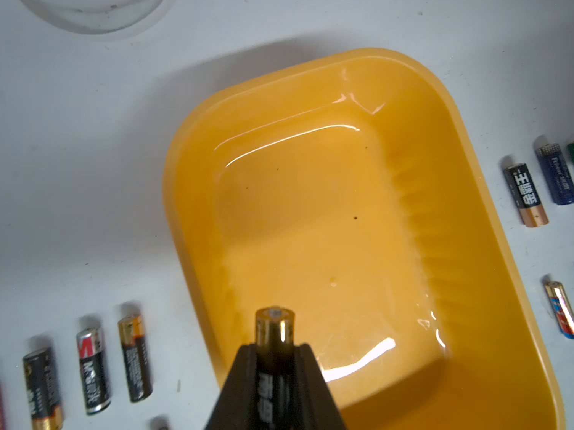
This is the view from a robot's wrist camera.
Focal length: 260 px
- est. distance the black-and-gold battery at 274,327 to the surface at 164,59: 0.199 m.
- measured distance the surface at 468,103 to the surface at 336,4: 0.135 m.
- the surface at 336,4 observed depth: 0.209 m.
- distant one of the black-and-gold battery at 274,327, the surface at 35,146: The surface at 35,146.
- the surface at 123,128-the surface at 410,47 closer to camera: The surface at 123,128.
